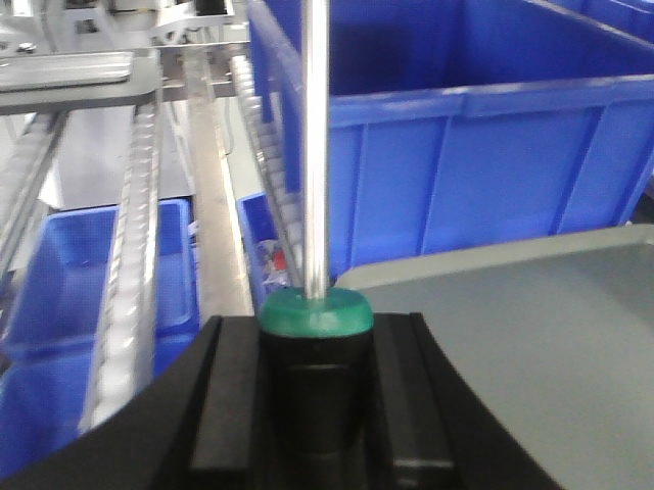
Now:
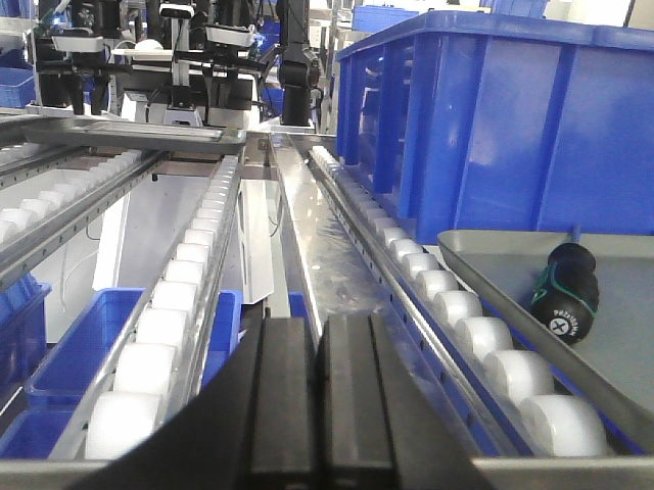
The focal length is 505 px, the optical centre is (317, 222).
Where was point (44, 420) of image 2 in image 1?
[30, 371]
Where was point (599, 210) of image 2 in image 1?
[475, 229]
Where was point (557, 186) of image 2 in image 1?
[438, 219]
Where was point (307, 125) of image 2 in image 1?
[224, 11]
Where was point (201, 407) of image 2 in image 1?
on the gripper
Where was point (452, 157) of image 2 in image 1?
[345, 213]
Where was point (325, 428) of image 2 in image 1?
on the gripper
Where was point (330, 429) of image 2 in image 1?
on the gripper
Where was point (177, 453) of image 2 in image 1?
on the gripper
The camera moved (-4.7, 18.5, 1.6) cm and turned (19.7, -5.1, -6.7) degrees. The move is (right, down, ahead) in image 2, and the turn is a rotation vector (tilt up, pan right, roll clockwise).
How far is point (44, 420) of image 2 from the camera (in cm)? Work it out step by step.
Same point in image 1: (30, 371)
Lens distortion: small
Without the rotation = (30, 371) rotated by (-19.7, 5.1, 6.7) degrees = (18, 536)
Shift in y = 536 − 420 = 116 px
Pixels from centre = 536 − 222 = 314 px
Depth = (focal length × move down − pixels from centre × move ahead) ÷ shift = (505 × 18.5 − 314 × 1.6) ÷ 116 = (9342.5 − 502.4) ÷ 116 = 8840.1 ÷ 116 = 76.2 cm
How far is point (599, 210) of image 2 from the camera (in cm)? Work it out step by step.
Same point in image 1: (475, 229)
Lens distortion: small
Without the rotation = (475, 229) rotated by (-19.7, 5.1, 6.7) degrees = (527, 438)
Shift in y = 438 − 210 = 228 px
Pixels from centre = 438 − 222 = 216 px
Depth = (focal length × move down − pixels from centre × move ahead) ÷ shift = (505 × 18.5 − 216 × 1.6) ÷ 228 = (9342.5 − 345.6) ÷ 228 = 8996.9 ÷ 228 = 39.5 cm
